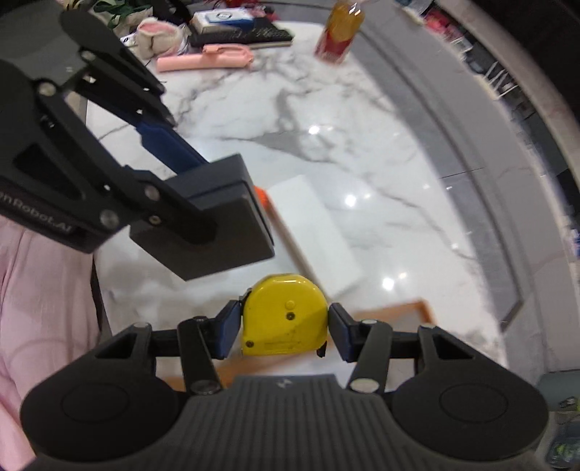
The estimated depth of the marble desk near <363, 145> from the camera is 445 mm.
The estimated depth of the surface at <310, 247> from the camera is 322 mm.
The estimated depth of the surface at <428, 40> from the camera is 1206 mm.
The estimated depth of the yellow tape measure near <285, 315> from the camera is 131 mm.
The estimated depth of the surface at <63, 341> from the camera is 208 mm.
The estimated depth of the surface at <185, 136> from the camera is 368 mm.
